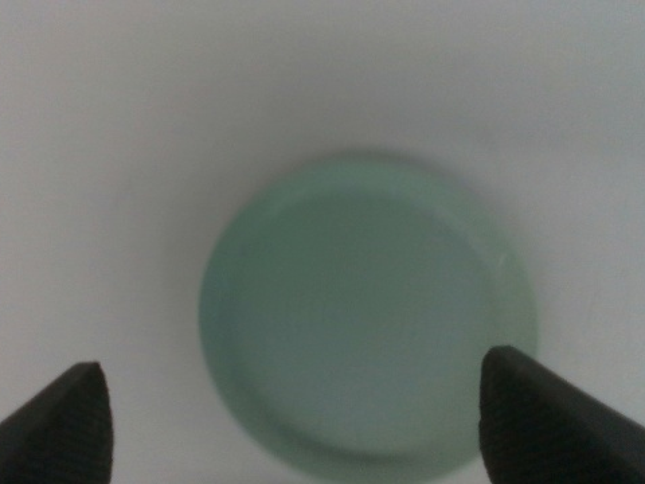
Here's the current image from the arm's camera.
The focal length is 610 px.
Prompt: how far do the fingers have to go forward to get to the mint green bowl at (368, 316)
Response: 214 millimetres

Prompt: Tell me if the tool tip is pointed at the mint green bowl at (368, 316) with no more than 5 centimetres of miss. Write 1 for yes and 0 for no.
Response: 0

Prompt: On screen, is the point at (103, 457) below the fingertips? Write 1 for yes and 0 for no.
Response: 1

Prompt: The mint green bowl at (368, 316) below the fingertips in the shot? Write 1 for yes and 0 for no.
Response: 0

